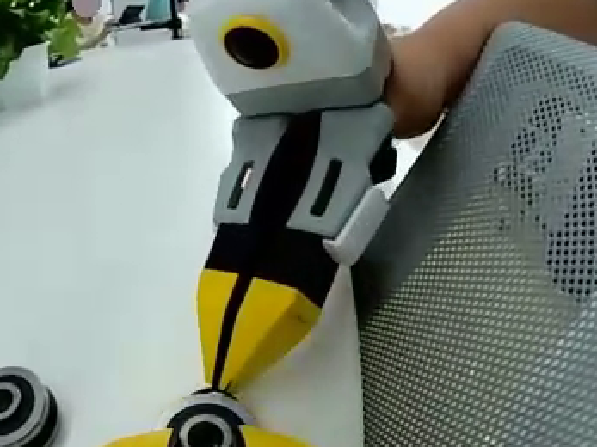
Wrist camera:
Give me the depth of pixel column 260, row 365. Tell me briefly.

Pixel column 260, row 365 sits about 5.2 inches away.

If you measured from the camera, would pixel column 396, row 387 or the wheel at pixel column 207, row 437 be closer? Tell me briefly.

The wheel at pixel column 207, row 437 is closest.

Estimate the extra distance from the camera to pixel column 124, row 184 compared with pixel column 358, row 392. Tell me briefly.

About 5.4 inches.

